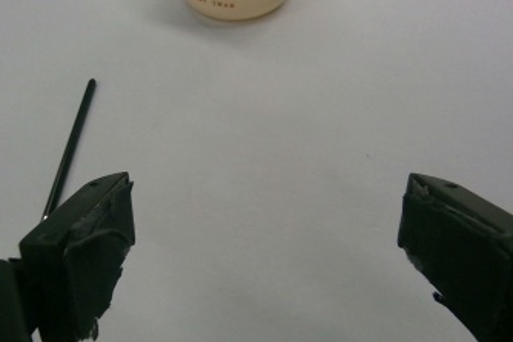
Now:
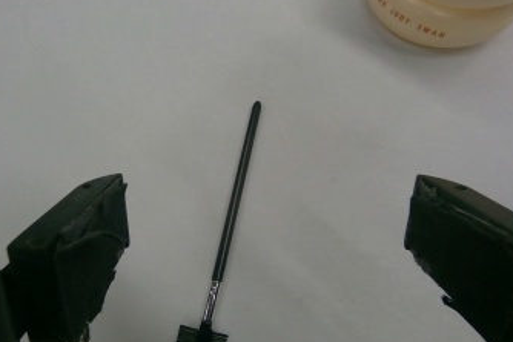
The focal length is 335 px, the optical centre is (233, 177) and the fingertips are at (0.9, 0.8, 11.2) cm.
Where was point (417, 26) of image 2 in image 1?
[212, 3]
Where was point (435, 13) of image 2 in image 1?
out of view
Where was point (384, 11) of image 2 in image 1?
out of view
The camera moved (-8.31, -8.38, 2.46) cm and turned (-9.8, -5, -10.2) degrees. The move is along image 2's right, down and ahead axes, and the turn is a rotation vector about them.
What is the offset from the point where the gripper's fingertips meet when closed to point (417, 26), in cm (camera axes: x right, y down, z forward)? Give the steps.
In image 1: (212, 3)
Lens distortion: small
With the camera's turn undone = (212, 3) rotated by (9.8, 5, 10.2) degrees = (281, -76)
Parallax in x = 281 - 417 = -136 px
Pixels from centre = 281 - 233 = 48 px
Depth = (focal length · move right - pixels from centre · move ahead) / parallax = (335 · (-8.31) - 48 · 2.46) / (-136) = (-2783.85 - 118.08) / (-136) = -2901.93 / (-136) = 21.3 cm
Right of the camera = (x - centre x) · depth / focal length = (417 - 233) · 21.3 / 335 = 11.7 cm
Down from the camera = (y - centre y) · depth / focal length = (26 - 177) · 21.3 / 335 = -9.6 cm
Offset = (right, down, depth) - fingertips = (11.7, -9.6, 21.3) - (0.9, 0.8, 11.2) = (10.8, -10.4, 10.1) cm
Between the fingers? no
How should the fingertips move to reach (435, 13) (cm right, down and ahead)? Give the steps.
In image 1: out of view, so can't triangulate
Depth by eye ≈ 20.2 cm
Right of the camera ≈ 12.3 cm
Down from the camera ≈ -10.0 cm
Offset = (right, down, depth) - fingertips = (12.3, -10.0, 20.2) - (0.9, 0.8, 11.2) = (11.4, -10.8, 9.0) cm
Between the fingers? no
